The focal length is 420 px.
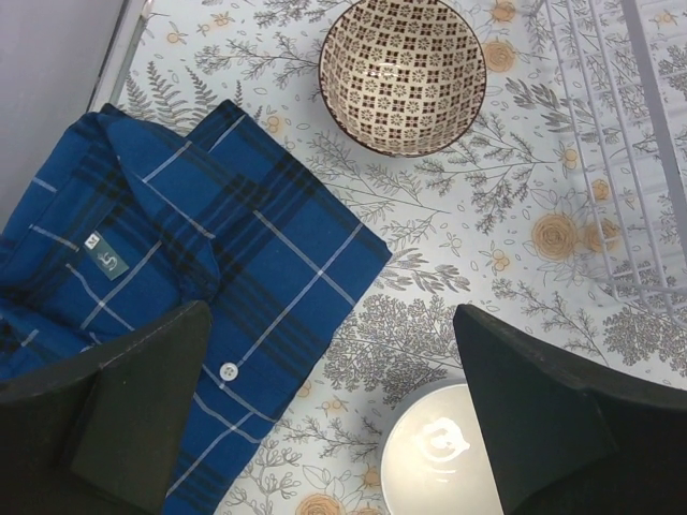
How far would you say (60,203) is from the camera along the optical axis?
293mm

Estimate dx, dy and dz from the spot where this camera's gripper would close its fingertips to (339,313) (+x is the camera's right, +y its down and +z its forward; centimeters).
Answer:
(0.5, 2.1, 16.4)

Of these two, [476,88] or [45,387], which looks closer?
[45,387]

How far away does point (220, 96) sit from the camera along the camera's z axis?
342 millimetres

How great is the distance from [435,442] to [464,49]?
30.4 centimetres

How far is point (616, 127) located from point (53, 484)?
0.439m

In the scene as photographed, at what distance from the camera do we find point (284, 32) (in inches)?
13.61

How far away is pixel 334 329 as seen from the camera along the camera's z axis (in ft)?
1.035

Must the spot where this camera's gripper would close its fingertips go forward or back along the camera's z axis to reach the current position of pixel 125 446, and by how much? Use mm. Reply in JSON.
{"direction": "back", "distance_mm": 58}

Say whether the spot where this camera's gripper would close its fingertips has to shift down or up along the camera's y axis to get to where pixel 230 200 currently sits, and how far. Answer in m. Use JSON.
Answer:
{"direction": "up", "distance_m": 0.063}

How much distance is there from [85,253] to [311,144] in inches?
7.53

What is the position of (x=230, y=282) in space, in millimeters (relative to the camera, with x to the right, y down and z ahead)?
(-76, 15, 305)

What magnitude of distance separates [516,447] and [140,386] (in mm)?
90

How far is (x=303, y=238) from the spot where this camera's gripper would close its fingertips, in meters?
0.171

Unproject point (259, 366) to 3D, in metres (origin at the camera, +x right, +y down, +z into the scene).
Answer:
(-0.054, 0.075, 0.302)

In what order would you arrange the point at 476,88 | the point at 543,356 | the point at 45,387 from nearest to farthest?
1. the point at 45,387
2. the point at 543,356
3. the point at 476,88

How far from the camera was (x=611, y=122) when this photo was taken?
36.0cm

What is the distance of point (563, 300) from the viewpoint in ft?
1.161

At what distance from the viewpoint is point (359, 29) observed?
0.304 metres

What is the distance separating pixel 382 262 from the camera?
322mm

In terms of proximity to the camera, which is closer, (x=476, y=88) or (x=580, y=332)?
(x=476, y=88)

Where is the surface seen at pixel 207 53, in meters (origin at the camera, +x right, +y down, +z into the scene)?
(-0.104, -0.171, 0.342)

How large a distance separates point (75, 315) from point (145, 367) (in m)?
0.247

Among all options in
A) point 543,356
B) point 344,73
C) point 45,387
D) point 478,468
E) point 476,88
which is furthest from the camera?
point 478,468

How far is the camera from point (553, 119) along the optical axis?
0.357m

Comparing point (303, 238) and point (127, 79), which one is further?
point (127, 79)

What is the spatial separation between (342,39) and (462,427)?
1.034 feet
